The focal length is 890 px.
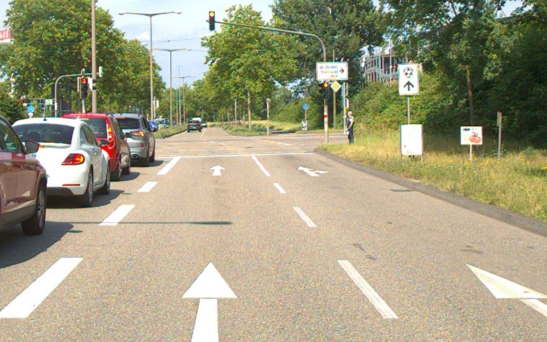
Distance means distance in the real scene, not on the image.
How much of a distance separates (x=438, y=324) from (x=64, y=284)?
11.4 ft

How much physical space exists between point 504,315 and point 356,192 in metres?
11.7

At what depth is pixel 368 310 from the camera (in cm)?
729

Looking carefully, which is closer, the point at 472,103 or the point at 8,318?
the point at 8,318

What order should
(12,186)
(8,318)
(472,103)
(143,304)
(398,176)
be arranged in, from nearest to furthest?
(8,318)
(143,304)
(12,186)
(398,176)
(472,103)

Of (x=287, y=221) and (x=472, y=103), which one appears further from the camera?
(x=472, y=103)

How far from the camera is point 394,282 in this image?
8548 mm

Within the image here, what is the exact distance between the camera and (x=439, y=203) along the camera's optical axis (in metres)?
16.7

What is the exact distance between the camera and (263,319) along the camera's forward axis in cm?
685

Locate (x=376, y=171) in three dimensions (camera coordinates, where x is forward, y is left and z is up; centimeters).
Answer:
(2539, -292, 1)

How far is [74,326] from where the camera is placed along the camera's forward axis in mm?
6541

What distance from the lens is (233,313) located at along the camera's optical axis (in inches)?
280

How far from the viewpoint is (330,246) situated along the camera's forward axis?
1088cm

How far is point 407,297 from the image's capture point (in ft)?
25.8

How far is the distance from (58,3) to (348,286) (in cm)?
7182

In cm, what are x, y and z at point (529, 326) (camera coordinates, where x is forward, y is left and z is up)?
(676, -191, -110)

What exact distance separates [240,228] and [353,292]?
478cm

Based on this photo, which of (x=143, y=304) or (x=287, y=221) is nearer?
(x=143, y=304)

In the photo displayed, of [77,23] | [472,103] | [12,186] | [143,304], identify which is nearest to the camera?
[143,304]

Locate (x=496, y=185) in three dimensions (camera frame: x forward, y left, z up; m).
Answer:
(15.75, -3.92, -0.24)

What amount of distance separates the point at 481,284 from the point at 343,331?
2.38 meters

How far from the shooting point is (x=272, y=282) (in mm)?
8511

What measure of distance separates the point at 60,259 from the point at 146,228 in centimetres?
287
